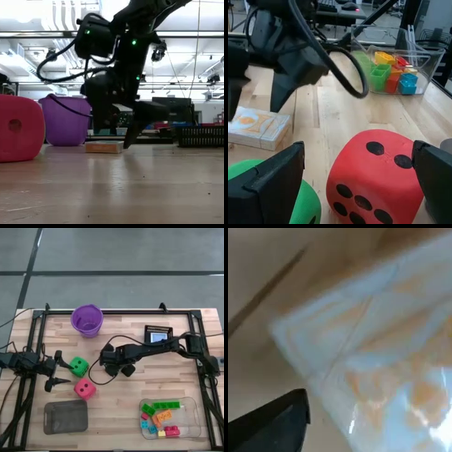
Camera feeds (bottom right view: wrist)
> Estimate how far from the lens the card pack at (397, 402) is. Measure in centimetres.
About 10.8 centimetres
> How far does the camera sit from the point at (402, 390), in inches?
About 4.2 inches
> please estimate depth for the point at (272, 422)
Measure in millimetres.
About 83 millimetres
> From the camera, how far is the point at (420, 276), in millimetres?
About 93 millimetres
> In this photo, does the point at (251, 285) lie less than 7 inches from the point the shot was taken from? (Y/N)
Y
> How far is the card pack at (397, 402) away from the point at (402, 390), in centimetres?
About 0.5 centimetres
